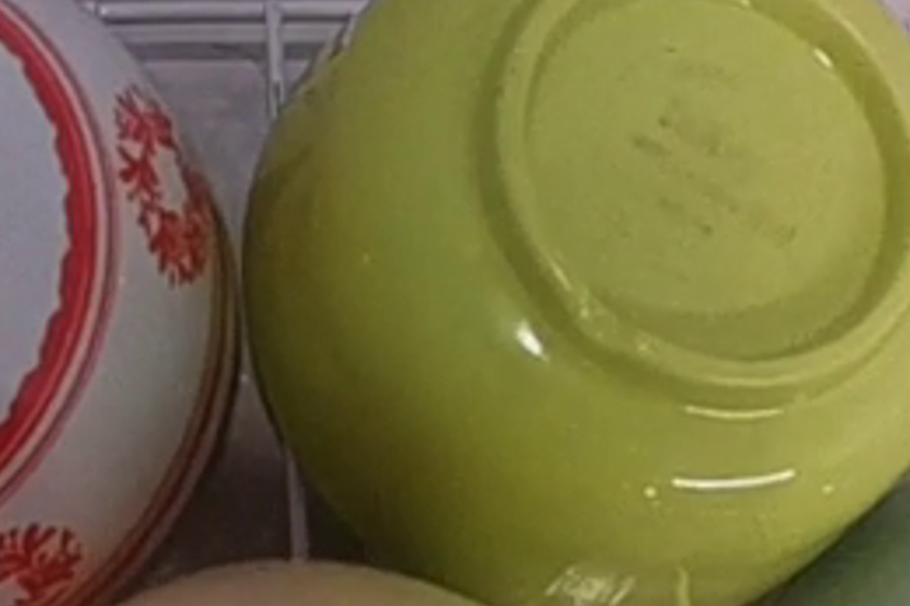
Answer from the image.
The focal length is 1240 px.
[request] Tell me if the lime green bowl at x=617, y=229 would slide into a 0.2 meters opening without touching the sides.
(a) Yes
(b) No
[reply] a
